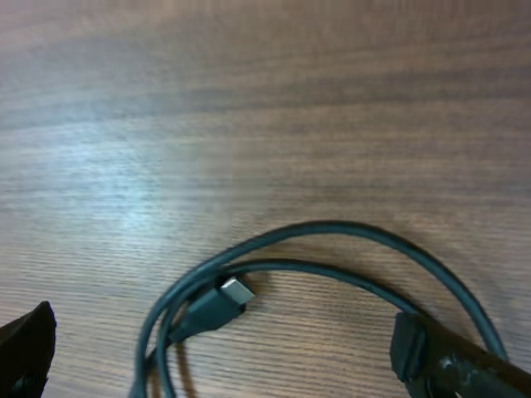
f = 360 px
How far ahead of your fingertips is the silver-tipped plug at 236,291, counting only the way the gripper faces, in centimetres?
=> Roughly 6.3 cm.
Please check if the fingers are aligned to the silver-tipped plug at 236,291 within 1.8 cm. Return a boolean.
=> False
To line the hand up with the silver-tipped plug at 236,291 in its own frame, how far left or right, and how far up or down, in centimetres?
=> Right 0.3 cm, down 3.8 cm.
